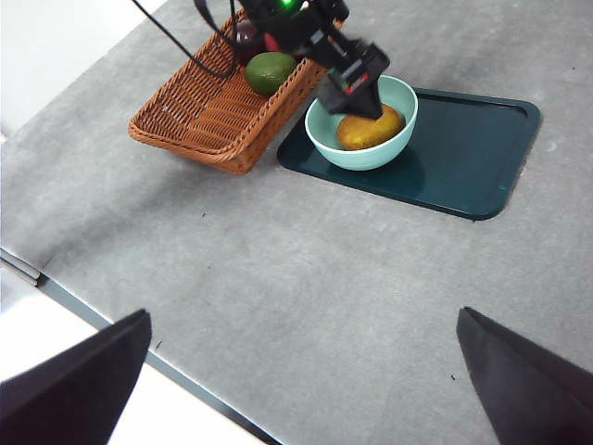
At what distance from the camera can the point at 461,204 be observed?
0.407m

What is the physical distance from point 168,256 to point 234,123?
0.205 m

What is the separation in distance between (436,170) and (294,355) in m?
0.238

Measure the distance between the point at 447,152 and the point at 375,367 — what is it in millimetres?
241

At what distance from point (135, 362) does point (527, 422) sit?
9.7cm

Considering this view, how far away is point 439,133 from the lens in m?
0.468

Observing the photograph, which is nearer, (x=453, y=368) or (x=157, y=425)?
(x=453, y=368)

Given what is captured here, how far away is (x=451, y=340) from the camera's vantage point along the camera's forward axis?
1.118 feet

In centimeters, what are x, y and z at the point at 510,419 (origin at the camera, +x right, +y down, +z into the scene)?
(4.8, 4.6, 9.7)

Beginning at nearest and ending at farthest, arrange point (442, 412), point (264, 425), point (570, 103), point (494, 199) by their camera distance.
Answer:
point (442, 412)
point (264, 425)
point (494, 199)
point (570, 103)

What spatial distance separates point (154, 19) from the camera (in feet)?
2.621

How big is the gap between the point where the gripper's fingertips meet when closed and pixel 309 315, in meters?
0.270

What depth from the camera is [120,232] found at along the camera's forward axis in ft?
1.709

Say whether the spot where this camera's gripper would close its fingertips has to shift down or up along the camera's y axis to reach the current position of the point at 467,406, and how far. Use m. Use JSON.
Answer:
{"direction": "down", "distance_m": 0.108}

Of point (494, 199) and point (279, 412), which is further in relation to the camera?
point (494, 199)

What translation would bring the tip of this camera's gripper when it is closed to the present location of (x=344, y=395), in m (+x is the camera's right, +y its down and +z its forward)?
(0.032, 0.111, 0.216)

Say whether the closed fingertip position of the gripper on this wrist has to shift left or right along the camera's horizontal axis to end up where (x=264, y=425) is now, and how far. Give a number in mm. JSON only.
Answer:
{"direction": "left", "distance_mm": 33}

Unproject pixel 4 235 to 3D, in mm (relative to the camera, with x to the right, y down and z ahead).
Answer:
(-417, 19, 582)

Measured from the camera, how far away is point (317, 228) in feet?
1.453

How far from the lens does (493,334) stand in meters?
0.103

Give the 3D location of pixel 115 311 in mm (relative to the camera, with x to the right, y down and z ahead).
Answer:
(-203, 97, 452)

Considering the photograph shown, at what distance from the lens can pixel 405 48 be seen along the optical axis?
578 millimetres

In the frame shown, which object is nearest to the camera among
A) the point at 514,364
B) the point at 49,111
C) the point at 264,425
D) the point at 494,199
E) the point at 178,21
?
the point at 514,364

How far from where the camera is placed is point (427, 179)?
0.436 meters

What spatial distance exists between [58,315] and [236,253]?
0.218m

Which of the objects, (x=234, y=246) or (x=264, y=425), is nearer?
(x=264, y=425)

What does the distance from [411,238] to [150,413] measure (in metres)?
0.290
